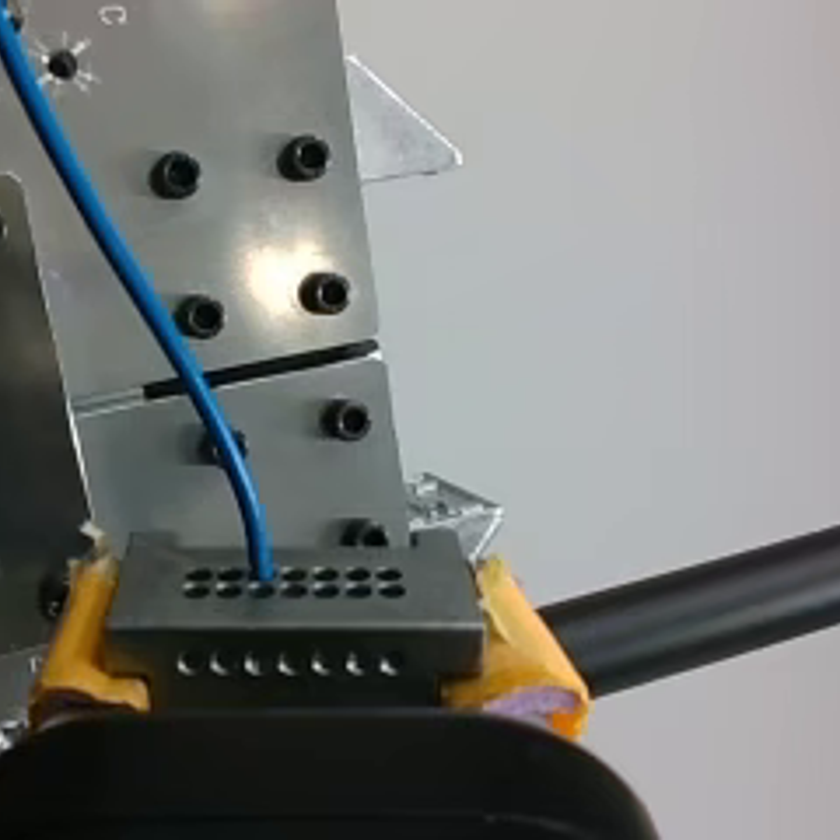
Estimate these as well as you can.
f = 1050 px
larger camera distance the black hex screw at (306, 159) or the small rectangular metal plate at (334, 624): The black hex screw
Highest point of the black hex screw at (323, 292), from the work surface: 3.4 centimeters
